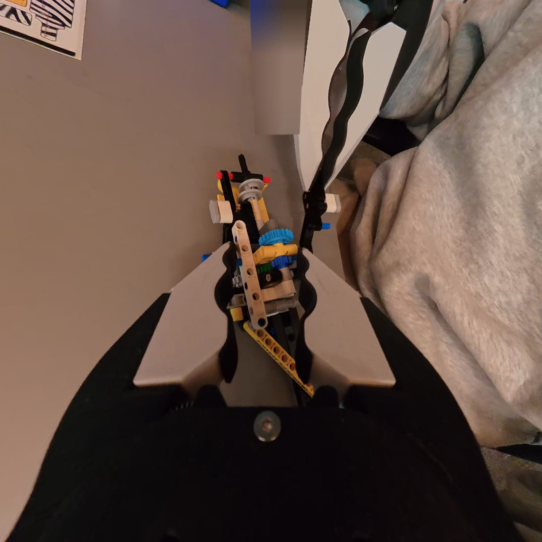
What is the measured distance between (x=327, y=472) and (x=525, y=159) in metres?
0.267

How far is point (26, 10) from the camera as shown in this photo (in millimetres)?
167

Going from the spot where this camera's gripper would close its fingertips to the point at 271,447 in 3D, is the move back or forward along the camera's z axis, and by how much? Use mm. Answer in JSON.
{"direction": "back", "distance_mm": 106}

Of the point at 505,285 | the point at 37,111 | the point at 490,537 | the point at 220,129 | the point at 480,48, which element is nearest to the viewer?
the point at 490,537

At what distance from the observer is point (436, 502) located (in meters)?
0.040

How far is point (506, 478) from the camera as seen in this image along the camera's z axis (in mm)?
214

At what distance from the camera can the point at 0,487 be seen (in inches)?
3.99

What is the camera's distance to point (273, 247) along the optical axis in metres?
0.138

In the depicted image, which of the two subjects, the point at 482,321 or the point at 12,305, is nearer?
the point at 12,305

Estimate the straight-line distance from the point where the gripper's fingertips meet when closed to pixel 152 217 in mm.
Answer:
91

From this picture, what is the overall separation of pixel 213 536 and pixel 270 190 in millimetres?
224

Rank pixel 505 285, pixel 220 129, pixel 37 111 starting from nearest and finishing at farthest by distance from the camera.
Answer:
pixel 37 111 → pixel 505 285 → pixel 220 129

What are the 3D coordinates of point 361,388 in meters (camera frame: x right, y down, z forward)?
(0.025, 0.032, 0.062)

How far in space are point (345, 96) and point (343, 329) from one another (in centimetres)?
17.6

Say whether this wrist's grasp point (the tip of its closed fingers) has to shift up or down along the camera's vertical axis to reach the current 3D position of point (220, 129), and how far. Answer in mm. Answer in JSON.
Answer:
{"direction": "up", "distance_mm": 120}

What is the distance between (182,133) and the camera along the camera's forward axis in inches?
7.76

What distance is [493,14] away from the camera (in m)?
0.228

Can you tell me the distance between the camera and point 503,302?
18.1cm

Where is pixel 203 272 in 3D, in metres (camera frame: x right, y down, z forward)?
(-0.032, 0.001, 0.107)

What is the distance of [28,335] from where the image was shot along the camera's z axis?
0.391 ft

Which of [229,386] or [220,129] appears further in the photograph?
[220,129]

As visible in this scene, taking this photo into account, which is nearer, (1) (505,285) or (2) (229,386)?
(2) (229,386)

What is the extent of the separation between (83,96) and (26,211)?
0.328 ft

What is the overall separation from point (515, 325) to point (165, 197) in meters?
0.288

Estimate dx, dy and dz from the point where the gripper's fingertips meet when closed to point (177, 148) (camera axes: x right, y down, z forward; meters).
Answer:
(-0.078, -0.089, 0.038)

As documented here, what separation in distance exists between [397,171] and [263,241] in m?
0.213

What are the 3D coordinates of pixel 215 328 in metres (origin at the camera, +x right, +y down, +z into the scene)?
(-0.019, 0.020, 0.079)
